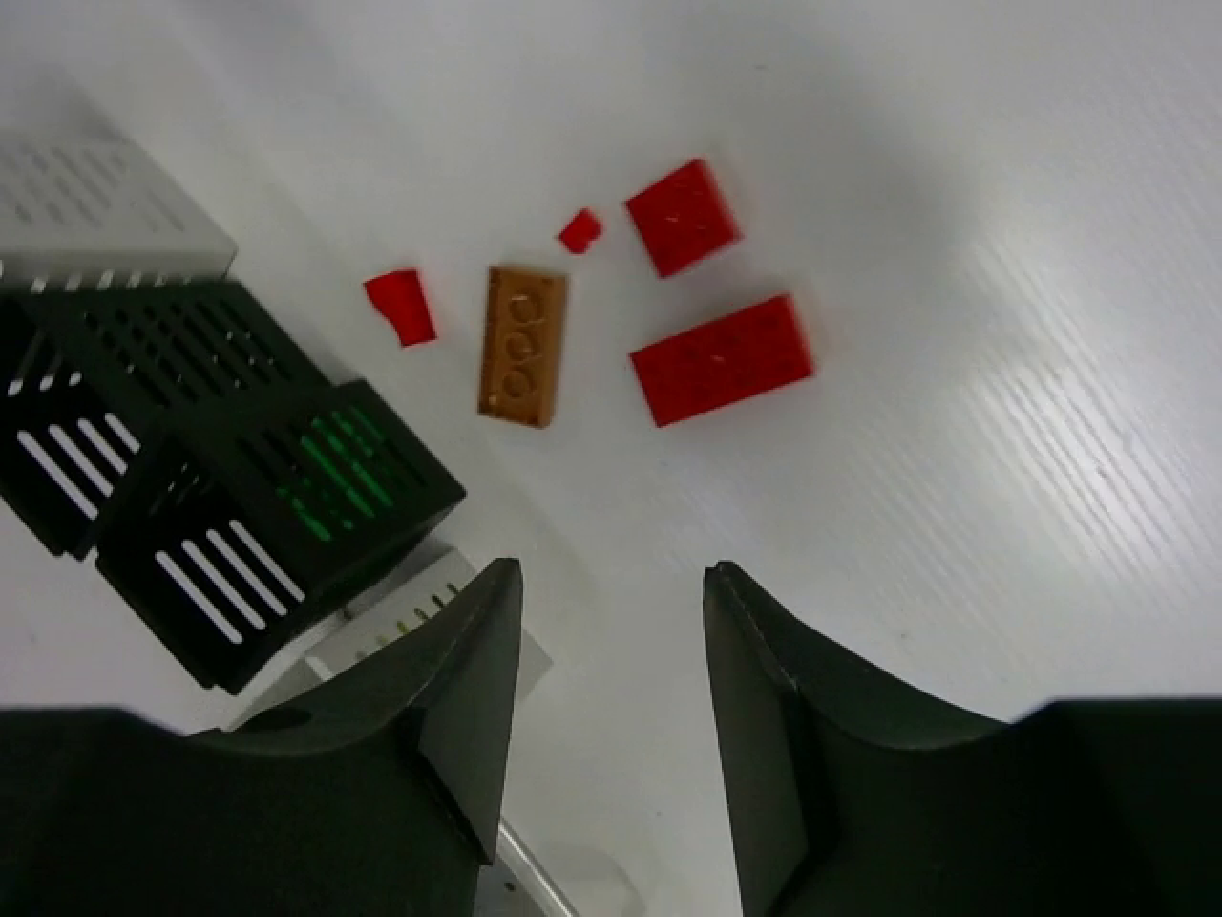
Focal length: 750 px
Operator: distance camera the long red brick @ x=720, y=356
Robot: It's roughly 27.8 centimetres from the lens.
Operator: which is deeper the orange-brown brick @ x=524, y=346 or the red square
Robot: The orange-brown brick, it's more distant.
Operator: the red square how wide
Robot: 3.2 centimetres, roughly.
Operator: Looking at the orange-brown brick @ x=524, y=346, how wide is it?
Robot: About 3.3 centimetres across.
